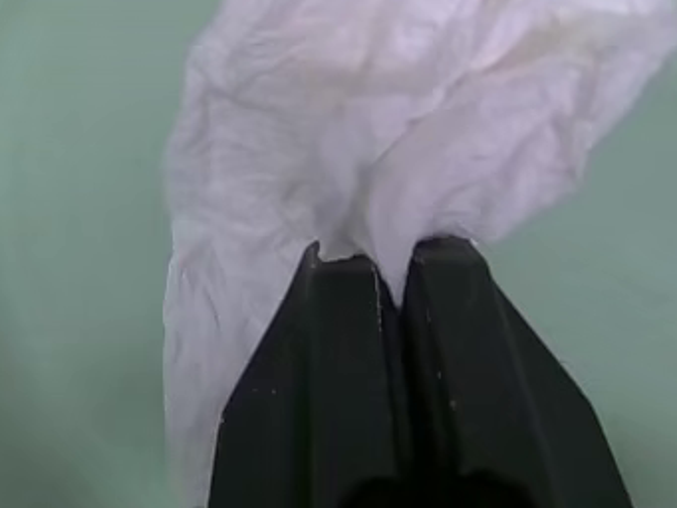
please estimate depth for the point at column 139, row 411
(in centimeters) A rough figure will do. Use a full sentence. Measured from the camera, the point at column 139, row 411 is 11 centimeters away.
depth of the point at column 255, row 489
(in centimeters) A rough figure will do. Use a full sentence. The point at column 255, row 489 sits 6 centimeters from the camera.
Give the pixel coordinates of the crumpled white tissue. column 407, row 127
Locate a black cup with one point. I can't find the black cup in this picture.
